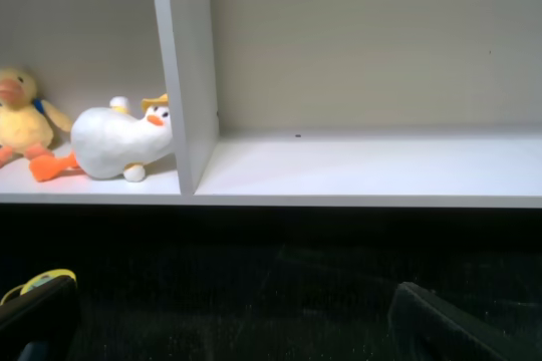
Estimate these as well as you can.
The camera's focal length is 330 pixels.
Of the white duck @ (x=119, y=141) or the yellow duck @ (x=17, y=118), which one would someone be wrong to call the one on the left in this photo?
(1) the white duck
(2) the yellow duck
1
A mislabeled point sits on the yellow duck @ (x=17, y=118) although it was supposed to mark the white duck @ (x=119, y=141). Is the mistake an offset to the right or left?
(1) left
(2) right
1
